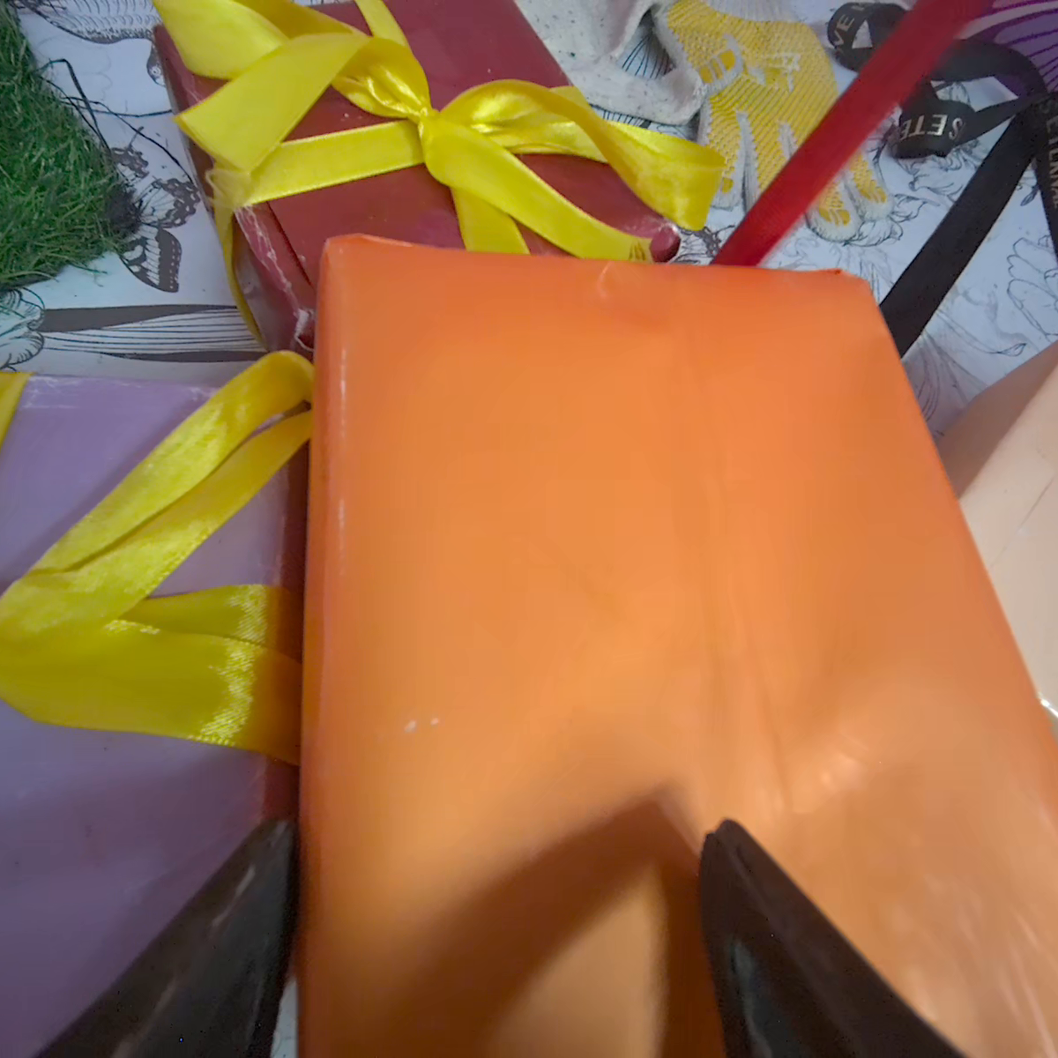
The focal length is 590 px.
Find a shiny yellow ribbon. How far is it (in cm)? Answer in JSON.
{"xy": [268, 46], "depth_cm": 16.4}
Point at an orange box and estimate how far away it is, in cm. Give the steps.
Position in the image: (656, 619)
Edges: (306, 647), (1015, 647)
Size in pixels = 1015 - 306 = 709 px
Physical size: about 13.3 cm
Depth = focal length * physical size / size in pixels = 590 * 13.3 / 709 = 11.1 cm
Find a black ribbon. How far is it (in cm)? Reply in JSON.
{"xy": [938, 122], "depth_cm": 35.0}
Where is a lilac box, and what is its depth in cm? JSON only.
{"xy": [63, 831], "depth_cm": 10.6}
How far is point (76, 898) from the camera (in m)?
0.103
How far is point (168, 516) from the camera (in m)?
0.124
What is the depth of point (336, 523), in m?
0.101
